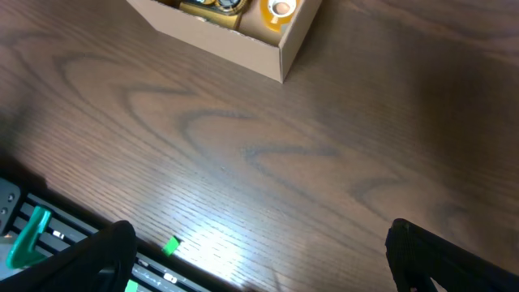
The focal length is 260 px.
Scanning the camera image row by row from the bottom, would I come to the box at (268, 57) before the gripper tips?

No

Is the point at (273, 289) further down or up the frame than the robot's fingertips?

Down

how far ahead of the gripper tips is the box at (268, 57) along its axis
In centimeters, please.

21.0 cm

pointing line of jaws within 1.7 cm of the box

No

